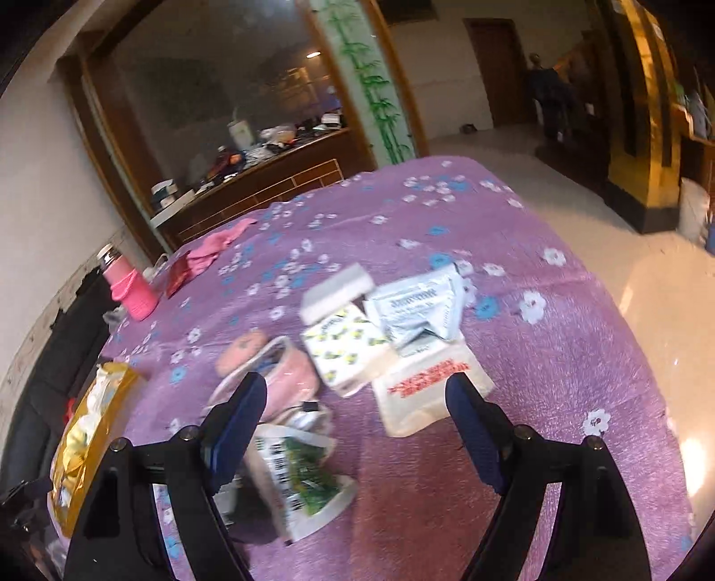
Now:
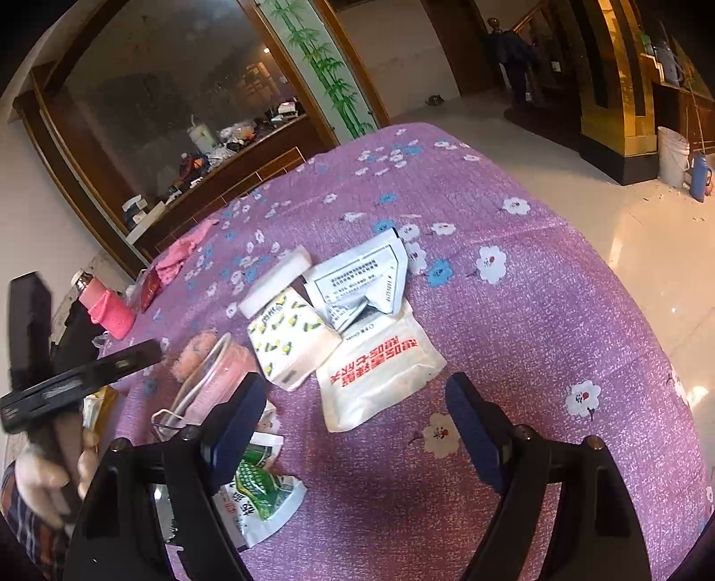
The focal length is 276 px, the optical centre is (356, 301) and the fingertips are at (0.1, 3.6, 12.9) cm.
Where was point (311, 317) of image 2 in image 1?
[377, 333]
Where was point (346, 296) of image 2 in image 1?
[405, 318]
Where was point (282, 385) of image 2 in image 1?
[339, 392]
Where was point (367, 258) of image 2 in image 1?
[427, 287]
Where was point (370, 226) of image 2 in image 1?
[426, 256]
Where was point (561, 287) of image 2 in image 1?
[587, 332]
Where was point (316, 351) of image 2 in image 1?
[376, 364]
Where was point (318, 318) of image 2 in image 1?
[383, 335]
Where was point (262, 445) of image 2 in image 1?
[314, 445]
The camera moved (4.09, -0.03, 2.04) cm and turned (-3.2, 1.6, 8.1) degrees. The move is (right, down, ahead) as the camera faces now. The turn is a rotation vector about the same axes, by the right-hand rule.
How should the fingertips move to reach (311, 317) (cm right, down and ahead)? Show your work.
In image 1: (377, 333)
Lens distortion: small
Corrected for the turn = (377, 333) rotated by (3.2, -1.6, -8.1) degrees = (372, 315)
Disparity in x = 372 - 311 = 61 px
Pixels from centre = 372 - 356 = 16 px
Depth = (focal length * move right - pixels from centre * move ahead) / disparity = (276 * 4.09 - 16 * 2.04) / 61 = (1128.84 - 32.64) / 61 = 1096.2 / 61 = 18.0 cm
Right of the camera = (x - centre x) * depth / focal length = (311 - 356) * 18.0 / 276 = -2.9 cm
Down from the camera = (y - centre y) * depth / focal length = (317 - 301) * 18.0 / 276 = 1.0 cm
From the fingertips = (right, down, depth) - fingertips = (-2.9, 1.0, 18.0) - (0.1, 3.6, 12.9) = (-3.0, -2.6, 5.1) cm
If I closed now, would that point be between the fingertips? no
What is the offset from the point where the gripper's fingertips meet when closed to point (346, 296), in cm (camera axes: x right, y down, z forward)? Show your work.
In image 1: (405, 318)
Lens distortion: small
Corrected for the turn = (405, 318) rotated by (3.2, -1.6, -8.1) degrees = (398, 296)
Disparity in x = 398 - 346 = 52 px
Pixels from centre = 398 - 356 = 42 px
Depth = (focal length * move right - pixels from centre * move ahead) / disparity = (276 * 4.09 - 42 * 2.04) / 52 = (1128.84 - 85.68) / 52 = 1043.16 / 52 = 20.1 cm
Right of the camera = (x - centre x) * depth / focal length = (346 - 356) * 20.1 / 276 = -0.7 cm
Down from the camera = (y - centre y) * depth / focal length = (296 - 301) * 20.1 / 276 = -0.4 cm
From the fingertips = (right, down, depth) - fingertips = (-0.7, -0.4, 20.1) - (0.1, 3.6, 12.9) = (-0.8, -4.0, 7.2) cm
If I closed now, would that point be between the fingertips? no
